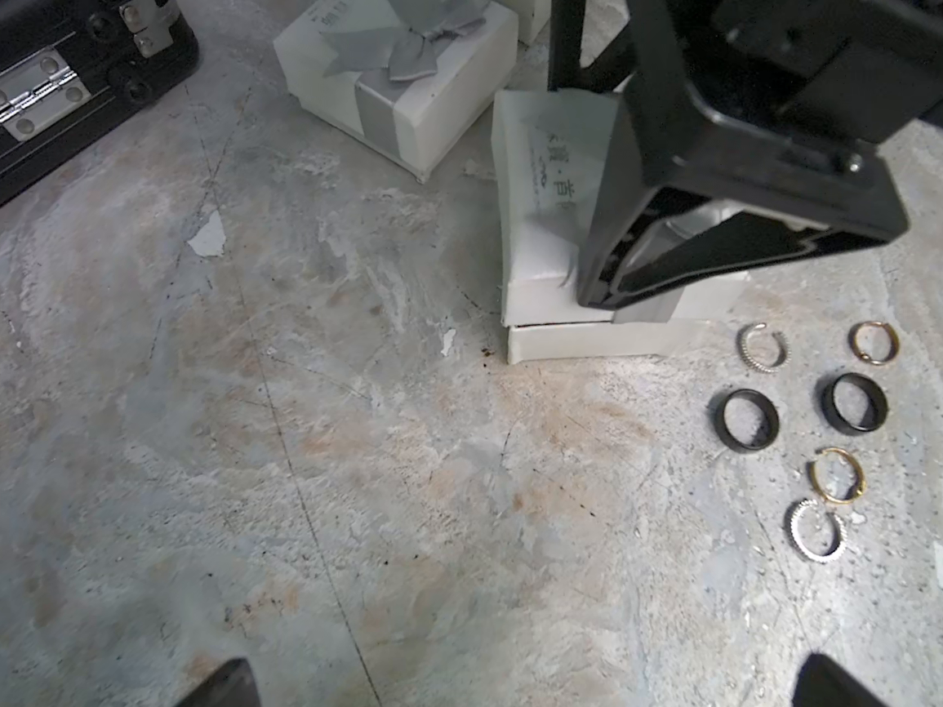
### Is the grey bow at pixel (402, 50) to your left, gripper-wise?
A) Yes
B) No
A) Yes

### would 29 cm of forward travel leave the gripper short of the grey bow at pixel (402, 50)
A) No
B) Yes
A) No

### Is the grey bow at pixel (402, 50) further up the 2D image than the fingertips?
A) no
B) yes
B) yes

